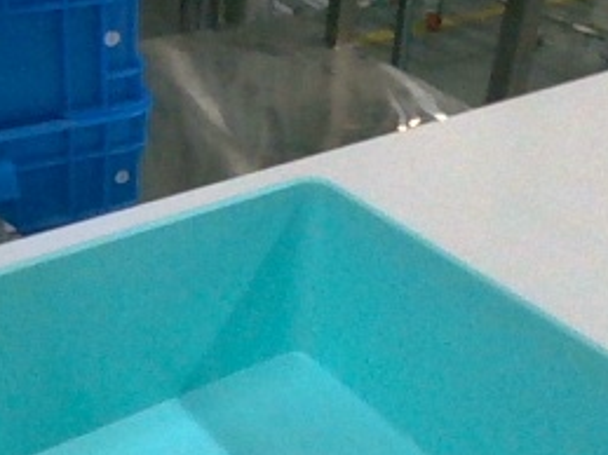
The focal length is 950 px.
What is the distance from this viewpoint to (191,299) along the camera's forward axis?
44.6cm

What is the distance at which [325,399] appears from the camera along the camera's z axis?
1.553ft

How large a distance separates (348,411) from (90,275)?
5.74 inches

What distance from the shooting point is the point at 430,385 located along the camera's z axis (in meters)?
0.43

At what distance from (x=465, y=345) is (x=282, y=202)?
0.11m

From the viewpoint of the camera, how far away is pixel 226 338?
470 millimetres

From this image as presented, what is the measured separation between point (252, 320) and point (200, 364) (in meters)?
0.03

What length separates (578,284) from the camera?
1.979ft

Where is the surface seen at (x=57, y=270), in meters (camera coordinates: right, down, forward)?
(-0.102, 0.019, 0.390)

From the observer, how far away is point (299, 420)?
1.509ft

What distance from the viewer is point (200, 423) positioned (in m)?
0.45

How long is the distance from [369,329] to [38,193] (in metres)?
0.29

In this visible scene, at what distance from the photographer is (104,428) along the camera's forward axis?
1.450 feet

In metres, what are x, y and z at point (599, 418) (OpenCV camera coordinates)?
(0.106, 0.070, 0.368)

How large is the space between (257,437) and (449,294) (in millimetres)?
112

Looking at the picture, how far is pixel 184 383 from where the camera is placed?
0.47 meters

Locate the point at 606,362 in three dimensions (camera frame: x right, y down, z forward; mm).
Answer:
(106, 48, 360)
